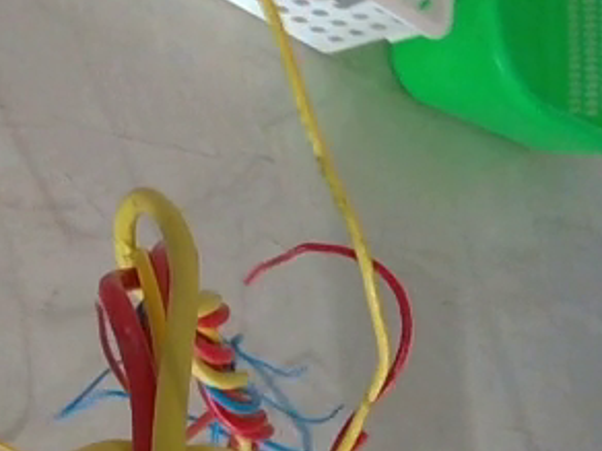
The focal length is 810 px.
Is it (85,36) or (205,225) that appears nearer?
(85,36)

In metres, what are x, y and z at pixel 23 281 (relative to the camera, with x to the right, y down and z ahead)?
(-0.122, 0.025, 0.344)

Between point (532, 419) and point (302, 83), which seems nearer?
point (302, 83)

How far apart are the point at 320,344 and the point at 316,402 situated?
0.105 ft

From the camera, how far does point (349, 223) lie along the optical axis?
498mm

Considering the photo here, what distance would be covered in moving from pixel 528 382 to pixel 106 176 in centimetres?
37.5

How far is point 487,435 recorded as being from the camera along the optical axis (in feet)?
1.902

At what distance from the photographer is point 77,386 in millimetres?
359

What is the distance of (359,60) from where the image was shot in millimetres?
525

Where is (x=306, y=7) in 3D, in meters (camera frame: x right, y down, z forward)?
(0.002, -0.117, 0.436)

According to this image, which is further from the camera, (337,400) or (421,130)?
(421,130)

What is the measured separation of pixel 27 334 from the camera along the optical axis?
1.128ft

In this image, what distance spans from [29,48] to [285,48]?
0.163 metres

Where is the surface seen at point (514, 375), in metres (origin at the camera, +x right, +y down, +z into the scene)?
(0.147, 0.105, 0.610)

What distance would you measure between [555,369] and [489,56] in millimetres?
290

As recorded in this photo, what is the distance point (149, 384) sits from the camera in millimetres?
80

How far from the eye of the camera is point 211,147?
0.429m

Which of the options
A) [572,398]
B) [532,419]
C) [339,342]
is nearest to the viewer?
[339,342]

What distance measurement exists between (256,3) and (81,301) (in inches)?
7.55

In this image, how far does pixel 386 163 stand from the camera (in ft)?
1.749

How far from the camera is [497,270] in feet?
2.000

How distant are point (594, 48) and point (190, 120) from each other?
0.388 meters

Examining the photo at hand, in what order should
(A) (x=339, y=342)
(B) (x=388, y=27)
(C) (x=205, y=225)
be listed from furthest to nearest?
(A) (x=339, y=342), (B) (x=388, y=27), (C) (x=205, y=225)
